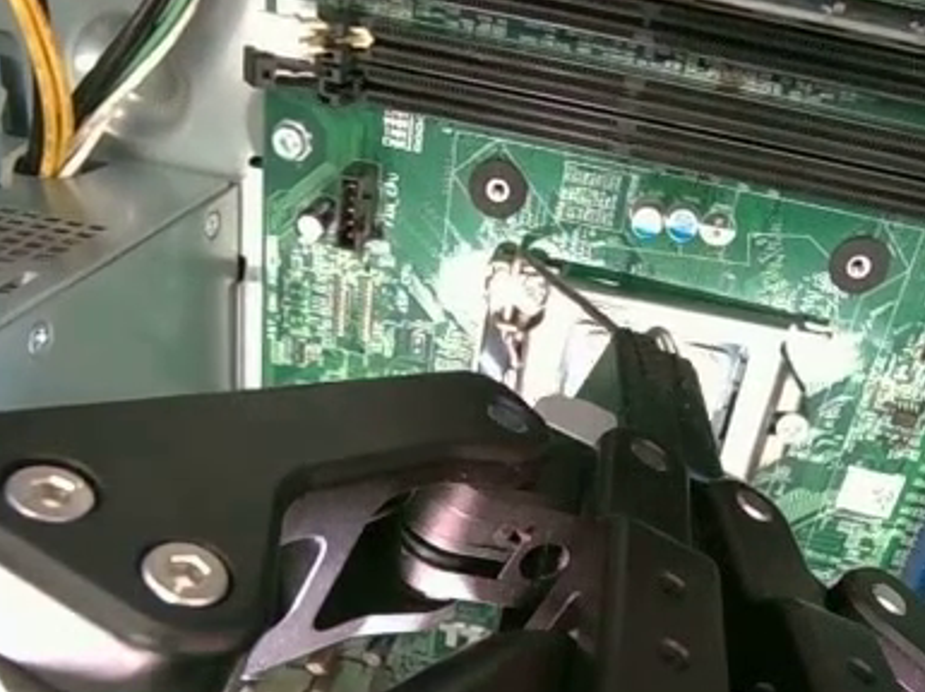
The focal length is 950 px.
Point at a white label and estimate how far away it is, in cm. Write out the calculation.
Pixel: (870, 493)
Edge pixels: (841, 486), (898, 499)
Apparent size = √((898 − 841)² + (499 − 486)²) = 58 px
Physical size ≈ 1.4 cm
Distance = focal length × physical size / apparent size = 950 × 1.4 / 58 = 22.9 cm
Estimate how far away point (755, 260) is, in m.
0.198
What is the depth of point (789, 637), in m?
0.097
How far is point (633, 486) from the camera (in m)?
0.113
